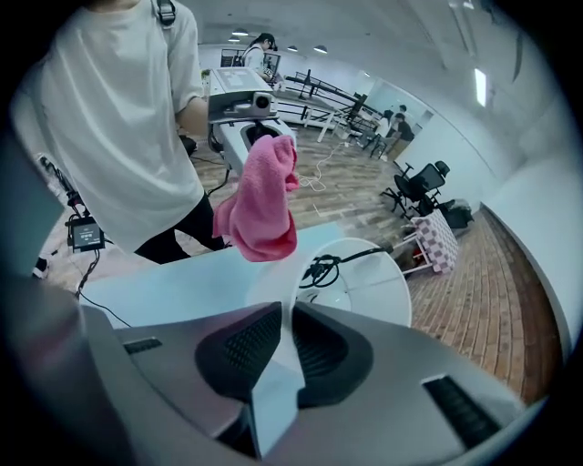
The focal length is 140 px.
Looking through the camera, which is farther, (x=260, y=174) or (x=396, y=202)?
(x=396, y=202)

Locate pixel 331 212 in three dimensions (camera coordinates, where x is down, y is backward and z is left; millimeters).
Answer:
(-252, -1662, -511)

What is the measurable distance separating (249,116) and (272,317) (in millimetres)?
229

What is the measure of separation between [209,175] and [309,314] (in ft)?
6.156

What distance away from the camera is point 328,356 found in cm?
6.3

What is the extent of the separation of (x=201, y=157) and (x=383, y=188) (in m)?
3.246

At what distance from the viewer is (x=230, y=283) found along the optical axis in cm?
38.4

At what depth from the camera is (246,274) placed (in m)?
0.410

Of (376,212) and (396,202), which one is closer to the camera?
(376,212)

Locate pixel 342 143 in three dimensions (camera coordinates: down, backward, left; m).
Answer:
(-2.191, -2.887, -1.292)

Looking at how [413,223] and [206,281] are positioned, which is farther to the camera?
[413,223]

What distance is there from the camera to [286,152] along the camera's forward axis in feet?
0.361

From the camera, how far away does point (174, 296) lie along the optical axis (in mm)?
317

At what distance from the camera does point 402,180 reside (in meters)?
1.891

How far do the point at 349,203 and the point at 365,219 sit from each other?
0.329 meters

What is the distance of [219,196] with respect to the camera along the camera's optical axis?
1.390 m

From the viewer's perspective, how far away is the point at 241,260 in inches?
16.63
